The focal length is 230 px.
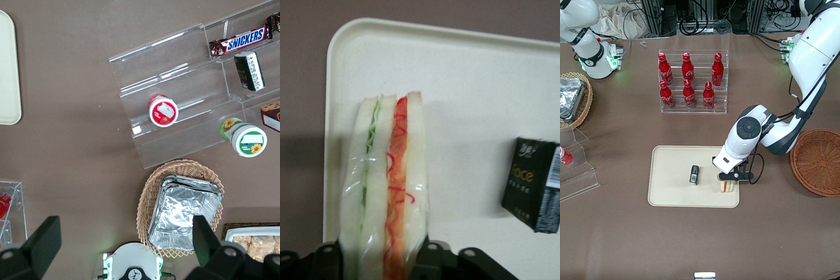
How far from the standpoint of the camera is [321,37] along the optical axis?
19.6 centimetres

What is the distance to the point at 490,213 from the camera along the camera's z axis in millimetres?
232

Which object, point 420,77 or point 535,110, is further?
point 535,110

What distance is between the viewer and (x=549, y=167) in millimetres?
175

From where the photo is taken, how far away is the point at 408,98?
6.49 inches

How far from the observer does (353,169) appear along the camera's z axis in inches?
5.18

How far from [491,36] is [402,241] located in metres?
0.19

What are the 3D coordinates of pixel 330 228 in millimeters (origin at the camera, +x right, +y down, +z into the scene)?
(-81, 81, 204)

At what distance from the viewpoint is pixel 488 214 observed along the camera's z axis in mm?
232

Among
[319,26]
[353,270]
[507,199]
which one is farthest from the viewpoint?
[507,199]

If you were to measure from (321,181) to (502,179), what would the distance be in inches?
6.96

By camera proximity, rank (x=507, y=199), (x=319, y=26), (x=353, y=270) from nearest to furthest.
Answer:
(x=353, y=270)
(x=319, y=26)
(x=507, y=199)

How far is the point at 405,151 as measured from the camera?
136 millimetres

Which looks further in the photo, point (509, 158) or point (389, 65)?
point (509, 158)

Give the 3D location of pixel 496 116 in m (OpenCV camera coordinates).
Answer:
(0.075, -0.023, 0.225)

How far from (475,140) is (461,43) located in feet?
0.31

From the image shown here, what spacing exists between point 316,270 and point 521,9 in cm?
26.5

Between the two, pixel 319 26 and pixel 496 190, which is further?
pixel 496 190

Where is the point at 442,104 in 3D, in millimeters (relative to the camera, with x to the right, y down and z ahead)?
(21, -33, 215)

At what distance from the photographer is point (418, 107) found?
159mm

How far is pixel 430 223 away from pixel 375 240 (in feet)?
0.40

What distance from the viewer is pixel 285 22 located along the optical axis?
19.1 centimetres

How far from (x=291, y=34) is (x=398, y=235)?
7.38 inches
